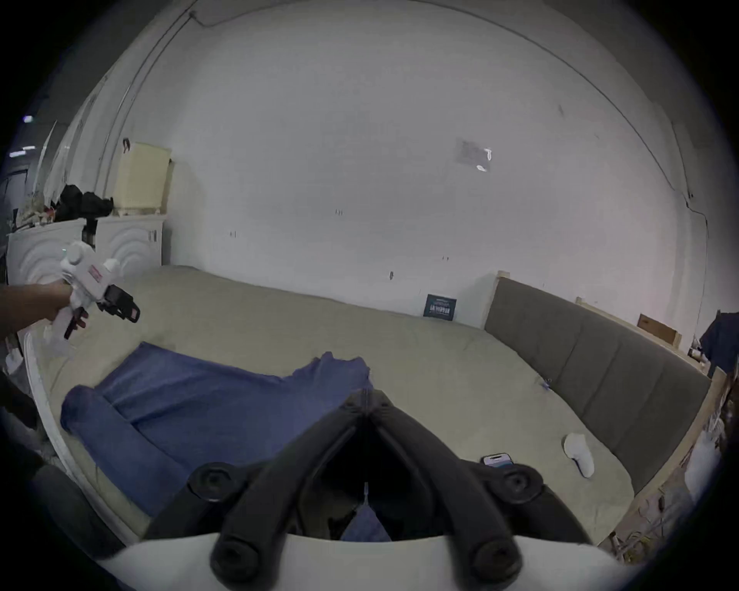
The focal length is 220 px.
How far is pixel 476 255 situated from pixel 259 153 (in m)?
1.400

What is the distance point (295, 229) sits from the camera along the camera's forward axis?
1.119m

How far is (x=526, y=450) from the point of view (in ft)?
1.018

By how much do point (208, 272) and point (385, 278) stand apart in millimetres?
1156

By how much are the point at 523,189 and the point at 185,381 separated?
1703mm

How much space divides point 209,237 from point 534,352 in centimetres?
182.3

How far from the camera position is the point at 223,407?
31.9 centimetres

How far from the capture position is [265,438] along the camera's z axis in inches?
11.47

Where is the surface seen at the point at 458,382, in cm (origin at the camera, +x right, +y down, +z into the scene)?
(25.1, 24.6, 55.8)

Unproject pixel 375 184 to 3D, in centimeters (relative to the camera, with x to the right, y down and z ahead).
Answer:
(3.2, -58.4, 105.3)

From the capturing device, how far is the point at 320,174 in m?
1.046

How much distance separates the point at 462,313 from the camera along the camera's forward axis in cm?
120.2

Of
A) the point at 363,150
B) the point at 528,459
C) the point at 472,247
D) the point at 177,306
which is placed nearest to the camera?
the point at 528,459

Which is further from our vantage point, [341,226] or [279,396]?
[341,226]

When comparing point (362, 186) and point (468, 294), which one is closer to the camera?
point (362, 186)

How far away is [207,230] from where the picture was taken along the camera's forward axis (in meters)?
1.125

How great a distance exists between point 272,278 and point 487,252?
4.064 ft

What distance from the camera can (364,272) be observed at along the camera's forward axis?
1.167m

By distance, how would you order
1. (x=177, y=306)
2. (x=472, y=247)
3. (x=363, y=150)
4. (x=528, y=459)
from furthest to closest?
(x=472, y=247) → (x=363, y=150) → (x=177, y=306) → (x=528, y=459)

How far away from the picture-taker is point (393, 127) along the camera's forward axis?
38.11 inches

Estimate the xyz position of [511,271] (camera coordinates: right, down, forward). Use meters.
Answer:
(0.853, -0.149, 1.133)

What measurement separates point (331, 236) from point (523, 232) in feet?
3.728

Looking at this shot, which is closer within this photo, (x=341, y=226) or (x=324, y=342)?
(x=324, y=342)
